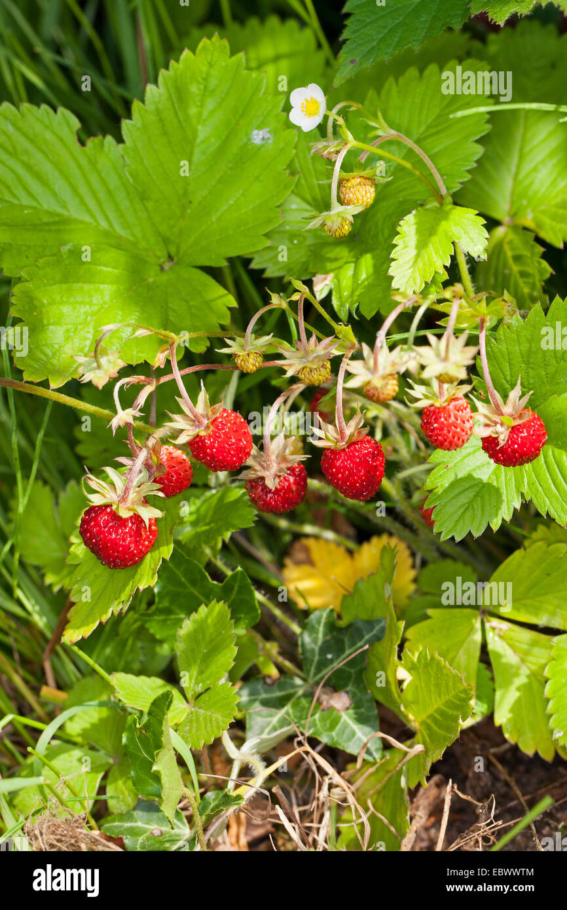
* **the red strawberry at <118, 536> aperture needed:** 0.012 m
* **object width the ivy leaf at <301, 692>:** 0.030 m
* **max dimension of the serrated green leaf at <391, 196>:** 0.050 m
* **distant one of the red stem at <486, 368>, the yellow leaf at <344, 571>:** the yellow leaf
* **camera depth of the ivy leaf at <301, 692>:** 0.194 m
